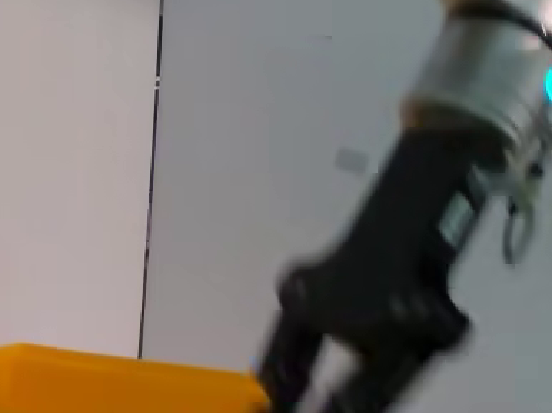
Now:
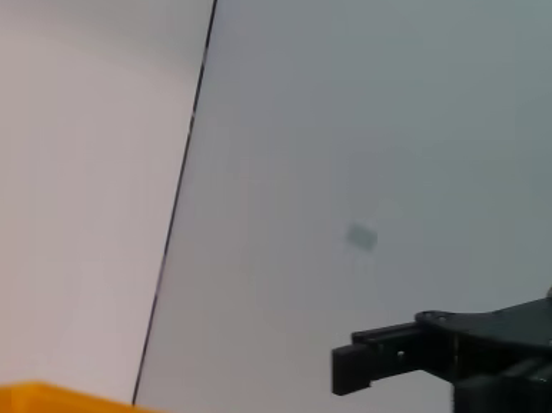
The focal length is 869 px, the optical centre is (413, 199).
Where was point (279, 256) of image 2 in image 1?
[271, 194]
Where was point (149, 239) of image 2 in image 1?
[132, 190]
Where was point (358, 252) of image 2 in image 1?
[352, 180]
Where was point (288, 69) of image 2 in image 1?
out of view
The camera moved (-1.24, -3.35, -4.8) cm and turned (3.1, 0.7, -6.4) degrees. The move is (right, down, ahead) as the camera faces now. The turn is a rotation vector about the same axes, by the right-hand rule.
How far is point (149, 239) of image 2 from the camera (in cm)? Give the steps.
Same point in image 1: (132, 190)
Lens distortion: small
Corrected for the turn = (132, 190) rotated by (-3.1, -0.7, 6.4) degrees = (120, 205)
Shift in y = 205 - 239 = -34 px
Pixels from centre = 205 - 199 = 6 px
Depth = (focal length · move down - pixels from centre · move ahead) / shift = (869 · (-3.35) - 6 · (-4.8)) / (-34) = (-2911.15 - (-28.8)) / (-34) = -2882.35 / (-34) = 84.8 cm
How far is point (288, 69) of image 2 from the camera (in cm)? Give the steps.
Same point in image 1: out of view, so can't triangulate
Depth ≈ 87.9 cm
